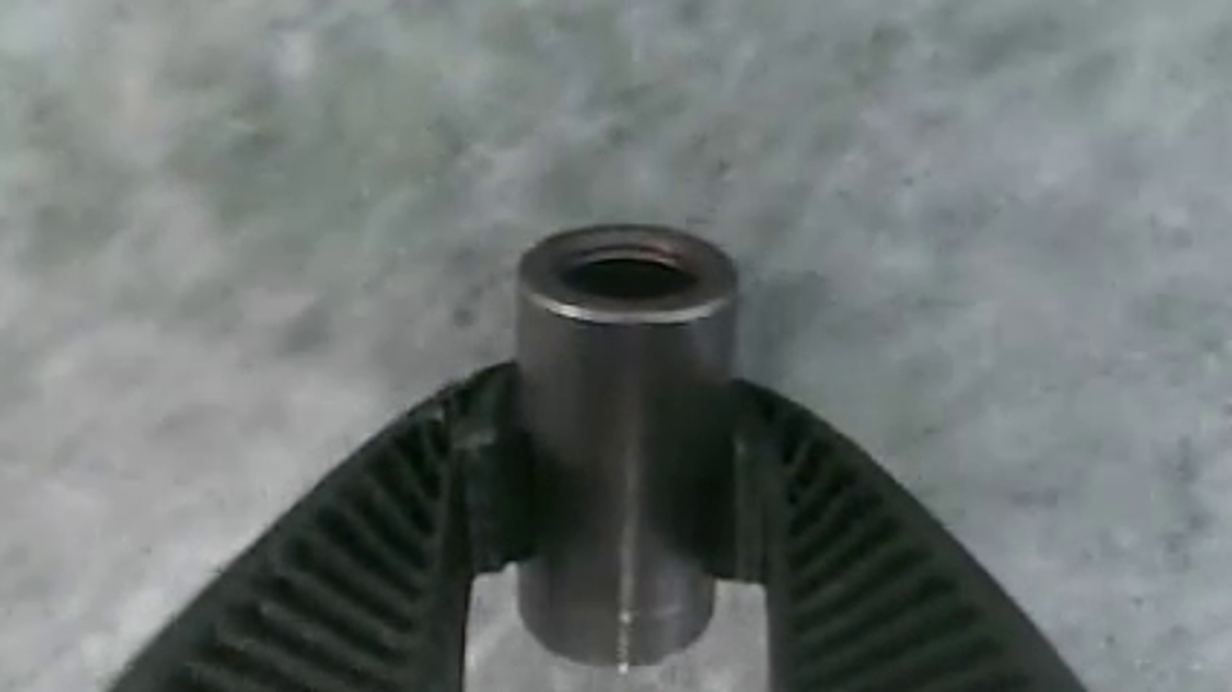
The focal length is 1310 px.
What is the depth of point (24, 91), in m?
0.12
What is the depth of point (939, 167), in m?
0.12
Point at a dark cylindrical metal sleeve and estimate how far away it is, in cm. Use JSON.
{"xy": [623, 303], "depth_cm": 10.6}
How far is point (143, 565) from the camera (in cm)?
13.2
